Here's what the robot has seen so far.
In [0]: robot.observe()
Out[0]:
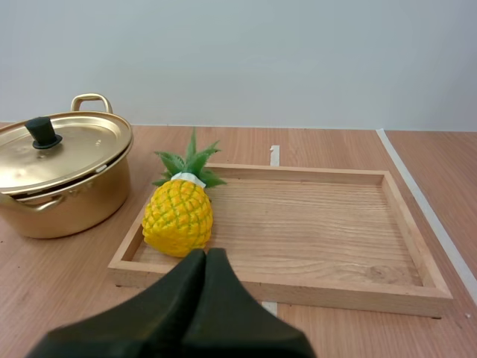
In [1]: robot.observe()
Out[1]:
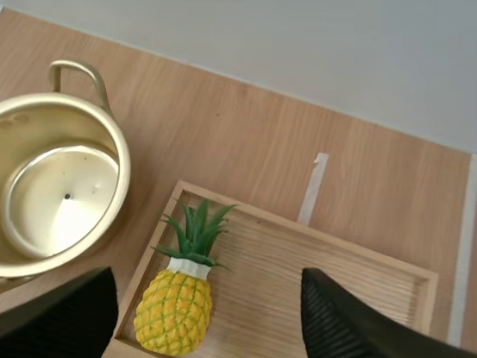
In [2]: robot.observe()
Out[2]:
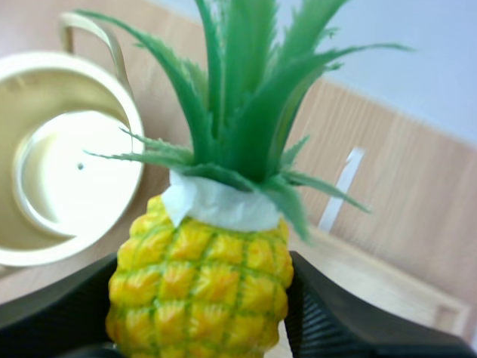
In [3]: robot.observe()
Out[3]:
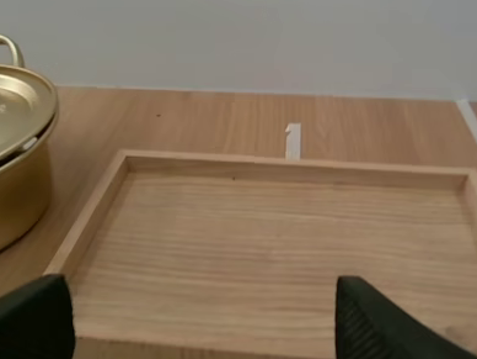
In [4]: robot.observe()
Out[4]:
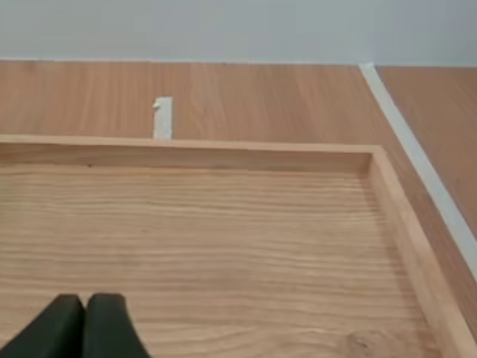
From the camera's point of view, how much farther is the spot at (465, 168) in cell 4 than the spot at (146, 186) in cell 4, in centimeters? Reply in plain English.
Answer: By about 5.7 centimeters.
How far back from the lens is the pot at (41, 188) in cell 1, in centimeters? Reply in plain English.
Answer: Around 35.3 centimeters.
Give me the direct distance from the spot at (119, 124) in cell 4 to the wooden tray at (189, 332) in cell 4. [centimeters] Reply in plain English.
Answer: About 18.8 centimeters, straight-line.
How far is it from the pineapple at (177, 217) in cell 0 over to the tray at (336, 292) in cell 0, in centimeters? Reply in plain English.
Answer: roughly 13.2 centimeters
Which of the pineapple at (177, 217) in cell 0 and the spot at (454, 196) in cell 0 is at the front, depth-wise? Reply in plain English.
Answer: It's the pineapple at (177, 217) in cell 0.
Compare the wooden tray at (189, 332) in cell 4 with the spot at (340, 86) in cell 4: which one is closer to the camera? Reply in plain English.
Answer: The nearer one is the wooden tray at (189, 332) in cell 4.
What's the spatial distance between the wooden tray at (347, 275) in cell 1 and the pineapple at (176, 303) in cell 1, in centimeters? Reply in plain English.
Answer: About 16.4 centimeters, straight-line.
